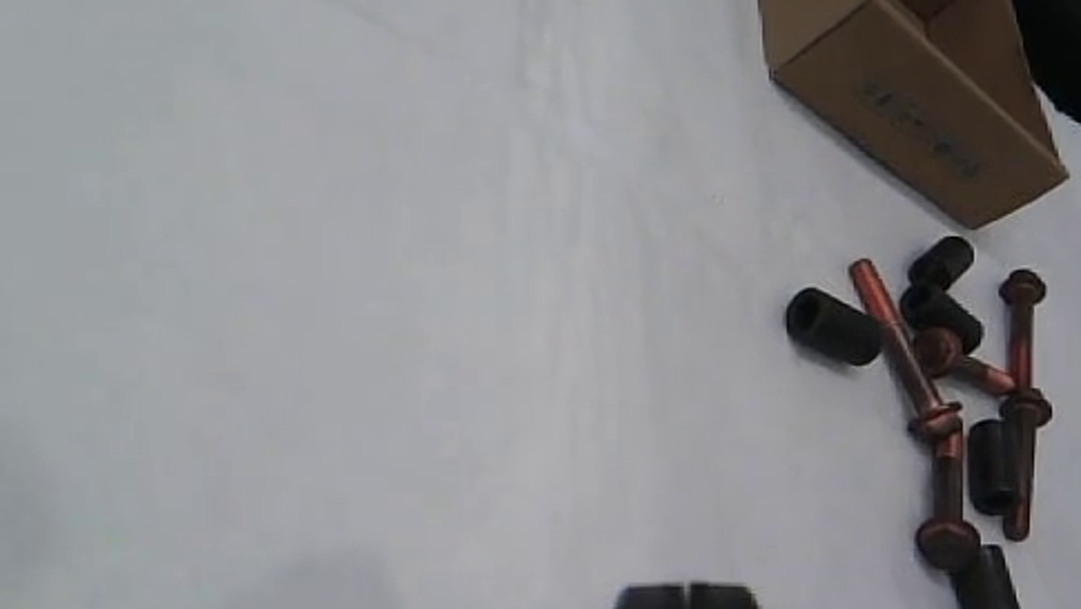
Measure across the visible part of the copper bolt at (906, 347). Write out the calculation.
Real span ≈ 7.2 cm
Edge pixels: (873, 263), (942, 435)
Span in pixels = √((942 - 873)² + (435 - 263)²) = 185 px
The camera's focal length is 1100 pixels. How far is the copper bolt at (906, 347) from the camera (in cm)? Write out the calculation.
Distance from the camera = focal length · real span / span in pixels = 1100 · 7.2 / 185 = 42.8 cm
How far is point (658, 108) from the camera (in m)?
0.374
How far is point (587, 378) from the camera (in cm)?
29.2
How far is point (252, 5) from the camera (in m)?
0.261
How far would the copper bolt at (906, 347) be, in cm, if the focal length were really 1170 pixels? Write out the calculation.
Distance from the camera = focal length · real span / span in pixels = 1170 · 7.2 / 185 = 45.5 cm
